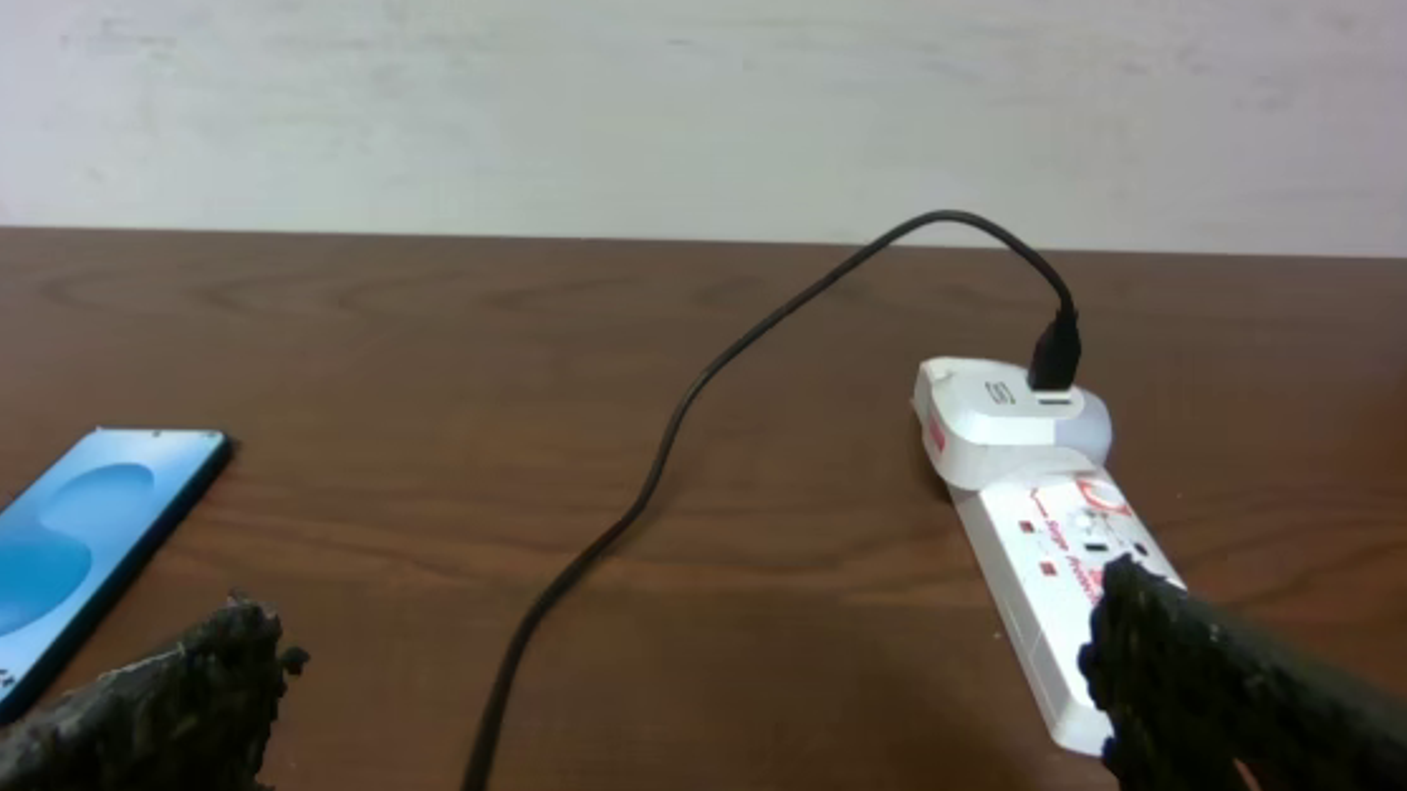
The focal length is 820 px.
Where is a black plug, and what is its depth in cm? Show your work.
Pixel: (1057, 352)
Endpoints: (1046, 391), (1069, 311)
Apparent size = √((1069 - 1046)² + (391 - 311)²) = 83 px
Actual size ≈ 3.4 cm
Depth = focal length · actual size / apparent size = 820 · 3.4 / 83 = 33.6 cm
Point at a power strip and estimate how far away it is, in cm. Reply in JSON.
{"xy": [1019, 440], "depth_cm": 32.2}
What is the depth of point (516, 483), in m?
0.37
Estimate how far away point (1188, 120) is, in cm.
55.0
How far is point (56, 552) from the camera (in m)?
0.32
